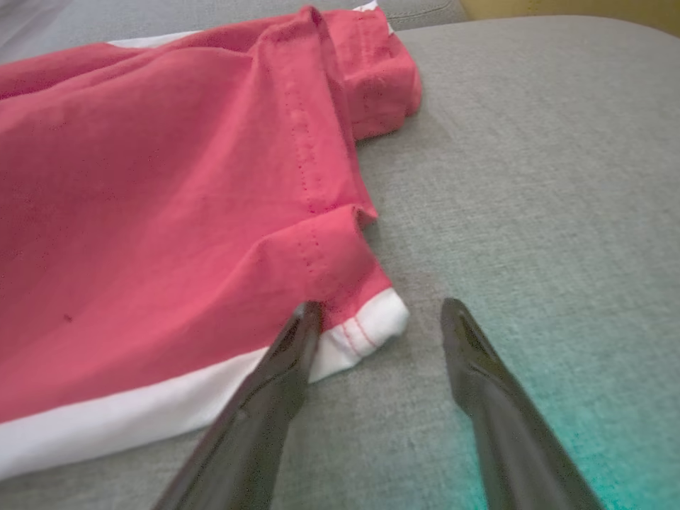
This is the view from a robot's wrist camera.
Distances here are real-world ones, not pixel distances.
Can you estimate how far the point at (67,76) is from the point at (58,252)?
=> Around 11cm.
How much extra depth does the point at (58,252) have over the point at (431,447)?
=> Around 4cm.
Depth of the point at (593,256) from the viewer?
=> Around 11cm.
